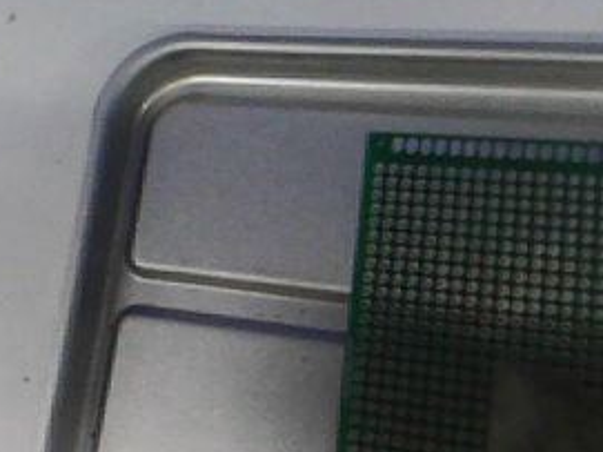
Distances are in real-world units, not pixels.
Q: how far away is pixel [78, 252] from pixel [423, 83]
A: ~7.4 centimeters
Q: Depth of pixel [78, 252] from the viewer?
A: 21.5 centimeters or so.
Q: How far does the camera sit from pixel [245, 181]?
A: Depth: 21.5 centimeters.
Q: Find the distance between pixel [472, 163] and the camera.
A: It's roughly 20.7 centimeters from the lens.
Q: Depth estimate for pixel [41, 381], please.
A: 21.9 centimeters.
